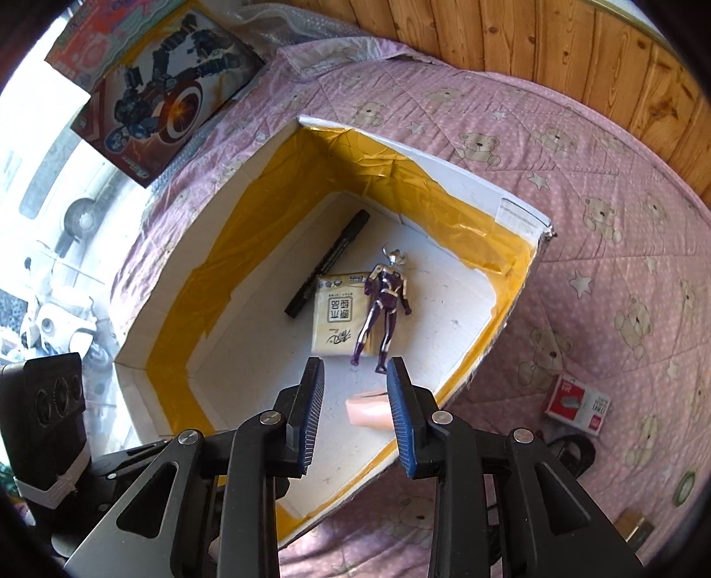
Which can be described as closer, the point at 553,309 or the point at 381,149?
the point at 381,149

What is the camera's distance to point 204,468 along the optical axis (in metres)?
0.060

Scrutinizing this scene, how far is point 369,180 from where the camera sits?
0.761ft

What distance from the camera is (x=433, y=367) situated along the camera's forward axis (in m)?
0.225

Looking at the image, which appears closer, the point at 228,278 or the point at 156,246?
the point at 228,278

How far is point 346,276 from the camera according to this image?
0.249 meters

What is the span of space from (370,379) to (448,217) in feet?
0.501

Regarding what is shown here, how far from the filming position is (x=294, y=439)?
7.1cm

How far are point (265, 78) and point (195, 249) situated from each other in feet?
1.669

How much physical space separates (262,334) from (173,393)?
126 mm

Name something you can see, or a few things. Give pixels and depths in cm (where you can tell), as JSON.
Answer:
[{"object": "cream tissue pack", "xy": [336, 318], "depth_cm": 23.8}, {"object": "wood-panelled wall", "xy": [555, 40]}, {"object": "white foam box", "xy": [470, 177], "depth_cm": 13.9}, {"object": "small red-and-white box", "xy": [577, 402]}, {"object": "black marker", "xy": [326, 264], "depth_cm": 27.6}, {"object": "quilt", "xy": [599, 266]}]

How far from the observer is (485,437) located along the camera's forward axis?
7.1cm

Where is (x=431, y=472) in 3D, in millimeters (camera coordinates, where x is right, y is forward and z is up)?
(23, 65, -52)

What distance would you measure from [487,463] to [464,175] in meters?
0.146

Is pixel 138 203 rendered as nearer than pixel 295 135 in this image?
No

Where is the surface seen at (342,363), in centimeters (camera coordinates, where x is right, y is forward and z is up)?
(-0.9, 25.1, -6.4)

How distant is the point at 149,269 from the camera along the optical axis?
406mm

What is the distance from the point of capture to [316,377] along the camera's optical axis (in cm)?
10.5
